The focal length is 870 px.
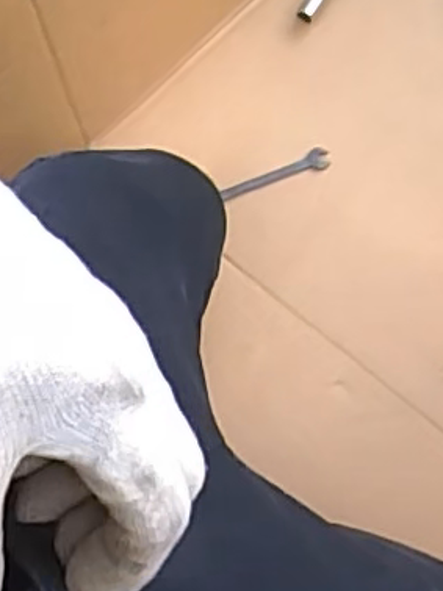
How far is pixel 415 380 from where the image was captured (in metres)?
0.79

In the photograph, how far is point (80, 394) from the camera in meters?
0.27

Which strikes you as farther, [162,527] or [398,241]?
[398,241]

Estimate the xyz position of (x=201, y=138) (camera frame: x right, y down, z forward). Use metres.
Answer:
(-0.020, -0.157, 0.850)

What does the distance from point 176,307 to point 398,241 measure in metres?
0.29

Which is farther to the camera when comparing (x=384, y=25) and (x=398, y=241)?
(x=384, y=25)

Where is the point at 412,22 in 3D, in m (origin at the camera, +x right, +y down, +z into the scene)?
(0.206, -0.296, 0.922)

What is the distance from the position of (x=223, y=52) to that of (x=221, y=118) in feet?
0.25

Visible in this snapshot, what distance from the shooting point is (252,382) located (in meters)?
0.77

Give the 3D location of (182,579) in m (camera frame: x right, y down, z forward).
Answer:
(-0.020, 0.142, 0.459)

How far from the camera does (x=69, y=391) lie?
271 millimetres

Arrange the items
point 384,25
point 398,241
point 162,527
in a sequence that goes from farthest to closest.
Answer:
1. point 384,25
2. point 398,241
3. point 162,527

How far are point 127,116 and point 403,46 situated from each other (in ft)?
1.01

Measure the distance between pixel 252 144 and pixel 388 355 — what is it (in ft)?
0.79

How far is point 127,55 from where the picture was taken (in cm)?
82.2

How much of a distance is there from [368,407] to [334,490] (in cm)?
7.8

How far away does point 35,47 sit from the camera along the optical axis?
27.89 inches

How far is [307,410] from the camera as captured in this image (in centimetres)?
76.5

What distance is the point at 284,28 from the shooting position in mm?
902

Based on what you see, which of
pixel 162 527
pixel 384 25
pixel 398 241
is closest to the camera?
pixel 162 527

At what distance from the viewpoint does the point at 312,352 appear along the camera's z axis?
0.79m

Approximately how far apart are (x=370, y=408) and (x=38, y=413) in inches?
21.24
